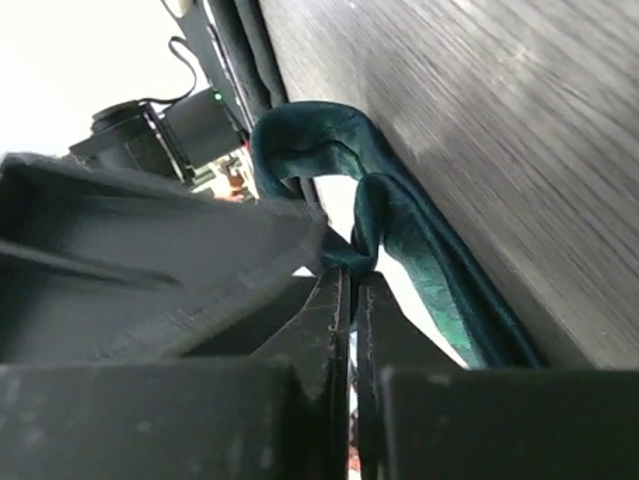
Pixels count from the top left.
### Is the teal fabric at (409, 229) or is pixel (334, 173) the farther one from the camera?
Pixel (334, 173).

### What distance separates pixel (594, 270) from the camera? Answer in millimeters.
Approx. 86 millimetres.

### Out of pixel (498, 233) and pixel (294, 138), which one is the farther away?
Pixel (294, 138).

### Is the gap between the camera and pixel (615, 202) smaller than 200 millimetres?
Yes.

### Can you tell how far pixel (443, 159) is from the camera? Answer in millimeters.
Approx. 124 millimetres.

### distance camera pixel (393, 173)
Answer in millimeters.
Approx. 155 millimetres.

